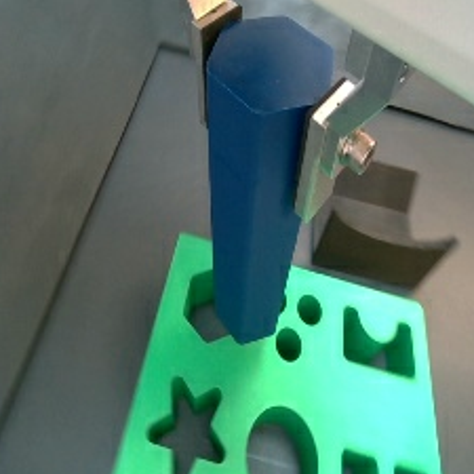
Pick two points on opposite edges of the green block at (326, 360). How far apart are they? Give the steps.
Actual size ≈ 23.4 cm
Edges: (146, 360), (426, 360)
Apparent size = 426 - 146 = 280 px
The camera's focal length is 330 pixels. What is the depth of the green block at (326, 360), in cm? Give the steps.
Distance from the camera = focal length × actual size / apparent size = 330 × 23.4 / 280 = 27.6 cm
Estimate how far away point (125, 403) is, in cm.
28.5
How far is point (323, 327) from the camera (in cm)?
28.3
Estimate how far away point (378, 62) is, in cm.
9.5
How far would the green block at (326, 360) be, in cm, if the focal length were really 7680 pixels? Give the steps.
Distance from the camera = focal length × actual size / apparent size = 7680 × 23.4 / 280 = 641.8 cm
